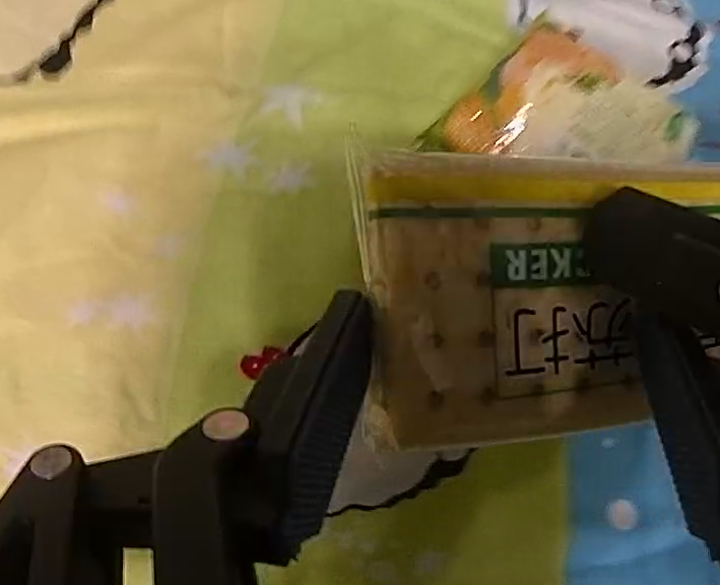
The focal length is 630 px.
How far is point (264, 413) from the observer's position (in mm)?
90

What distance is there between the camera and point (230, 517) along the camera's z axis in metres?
0.071

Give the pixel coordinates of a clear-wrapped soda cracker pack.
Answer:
[452,300]

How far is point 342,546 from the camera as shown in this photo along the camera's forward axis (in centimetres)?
16.6

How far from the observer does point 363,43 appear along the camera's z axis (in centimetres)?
22.6

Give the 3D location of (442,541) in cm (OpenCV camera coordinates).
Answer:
(2.0, 7.3, 17.0)

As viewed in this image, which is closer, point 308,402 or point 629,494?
point 308,402

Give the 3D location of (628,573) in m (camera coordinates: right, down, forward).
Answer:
(0.076, 0.093, 0.170)

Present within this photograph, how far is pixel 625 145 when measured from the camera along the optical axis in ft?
0.644

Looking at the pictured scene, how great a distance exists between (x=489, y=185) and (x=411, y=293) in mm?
25

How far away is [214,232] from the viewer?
0.635 feet

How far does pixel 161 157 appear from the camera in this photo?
197mm

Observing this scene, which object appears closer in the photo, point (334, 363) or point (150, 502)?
point (150, 502)

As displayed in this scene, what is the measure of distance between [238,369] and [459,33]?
0.158 m

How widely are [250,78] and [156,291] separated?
3.30 inches

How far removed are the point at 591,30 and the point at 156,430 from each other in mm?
239

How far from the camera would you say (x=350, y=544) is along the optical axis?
6.56 inches
